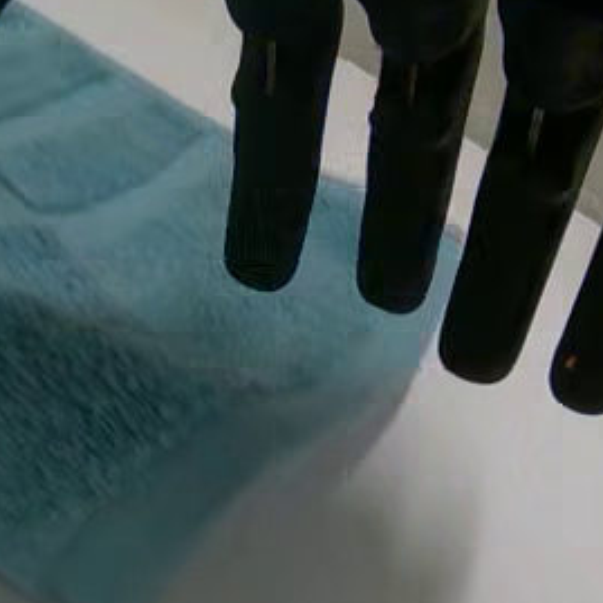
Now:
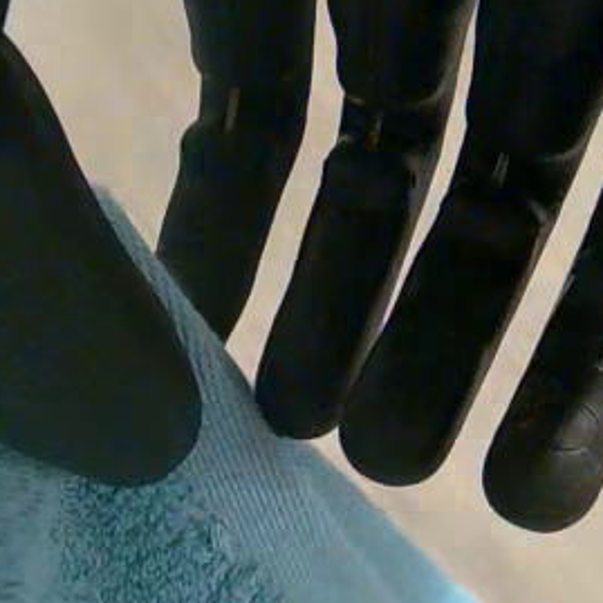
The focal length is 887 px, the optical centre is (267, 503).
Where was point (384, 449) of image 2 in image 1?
moved
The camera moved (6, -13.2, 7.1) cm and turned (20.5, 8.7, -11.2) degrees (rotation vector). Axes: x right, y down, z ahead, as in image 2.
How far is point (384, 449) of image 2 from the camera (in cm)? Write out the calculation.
Same point in image 1: it moved, so can't triangulate
Estimated depth ≈ 14.0 cm
